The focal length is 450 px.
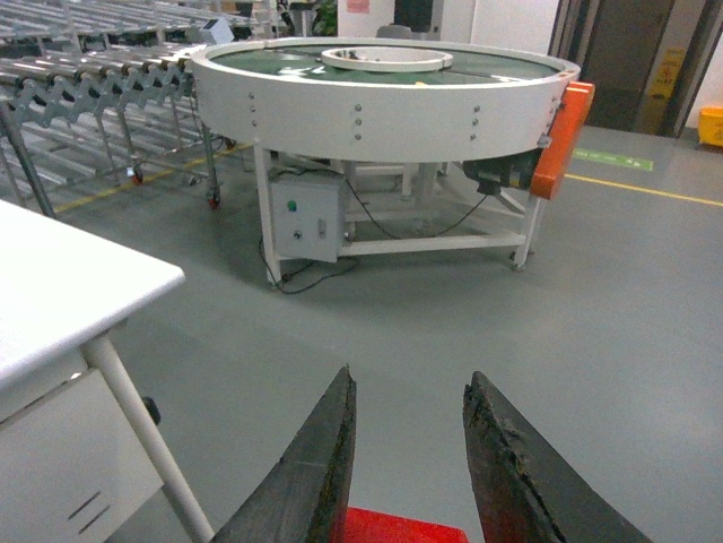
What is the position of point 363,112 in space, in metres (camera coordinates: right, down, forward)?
(-0.016, -0.533, 1.412)

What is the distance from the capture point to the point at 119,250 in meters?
0.640

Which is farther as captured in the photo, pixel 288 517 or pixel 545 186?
pixel 545 186

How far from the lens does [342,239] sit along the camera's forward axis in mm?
1814

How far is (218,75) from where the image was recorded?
1.567 metres

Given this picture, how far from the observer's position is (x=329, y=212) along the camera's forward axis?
1.685 meters

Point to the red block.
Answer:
(389, 525)

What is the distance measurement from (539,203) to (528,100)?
0.566m

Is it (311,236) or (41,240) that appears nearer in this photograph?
(41,240)

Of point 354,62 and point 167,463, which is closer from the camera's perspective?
point 167,463

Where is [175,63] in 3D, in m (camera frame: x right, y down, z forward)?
(-0.924, -1.053, 2.162)

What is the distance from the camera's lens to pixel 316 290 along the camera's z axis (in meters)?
1.914

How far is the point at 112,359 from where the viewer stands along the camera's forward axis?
680 mm

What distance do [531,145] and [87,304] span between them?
1557 millimetres

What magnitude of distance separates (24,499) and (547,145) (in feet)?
5.784

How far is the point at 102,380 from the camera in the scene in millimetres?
674

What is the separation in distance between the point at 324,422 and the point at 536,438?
37mm

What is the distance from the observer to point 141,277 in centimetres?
59.1

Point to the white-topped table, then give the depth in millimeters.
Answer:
[68, 283], 577 millimeters
